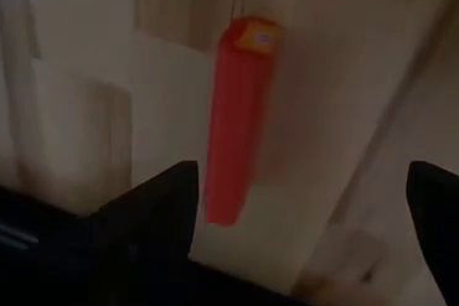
> What gripper opening do I need for the red block located at (238,122)?
17 millimeters
> Estimate depth: the red block located at (238,122).
121 millimeters
